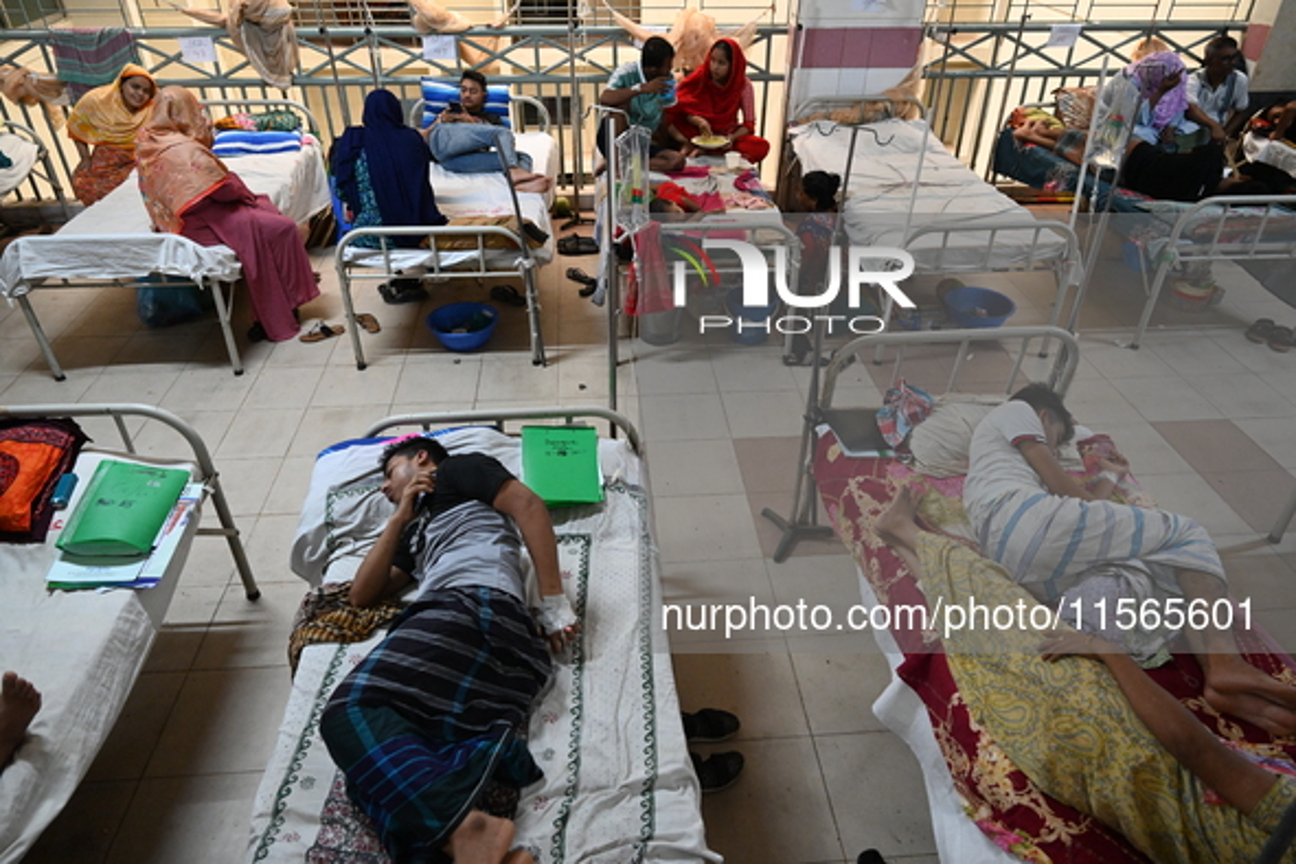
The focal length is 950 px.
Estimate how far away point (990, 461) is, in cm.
244.5
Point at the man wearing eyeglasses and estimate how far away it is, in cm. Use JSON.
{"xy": [1220, 91], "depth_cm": 438.2}
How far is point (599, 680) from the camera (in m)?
3.62
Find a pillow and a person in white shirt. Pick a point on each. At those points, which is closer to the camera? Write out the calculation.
Pillow: pixel (957, 437), depth: about 255.1 cm
Person in white shirt: pixel (1104, 542), depth: about 228.7 cm
Compare the depths: 228.7 < 255.1
Closer to the camera: person in white shirt
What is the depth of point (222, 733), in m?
4.32
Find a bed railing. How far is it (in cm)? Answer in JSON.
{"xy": [900, 340], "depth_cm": 288.4}
